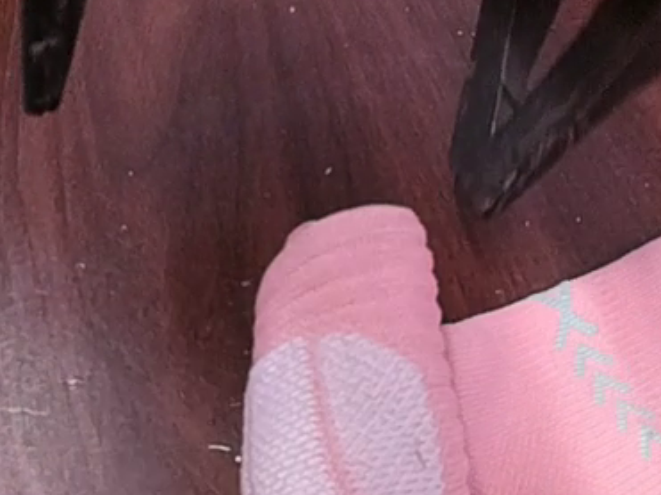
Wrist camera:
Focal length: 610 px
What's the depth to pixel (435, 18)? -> 20.3 cm.
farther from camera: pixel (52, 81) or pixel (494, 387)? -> Pixel (494, 387).
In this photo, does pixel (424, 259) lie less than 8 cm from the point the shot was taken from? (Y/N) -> N.
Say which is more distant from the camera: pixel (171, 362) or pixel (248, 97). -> Pixel (248, 97).
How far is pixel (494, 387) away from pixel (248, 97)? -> 10.2 cm.
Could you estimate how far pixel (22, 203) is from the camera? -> 13.7 cm.
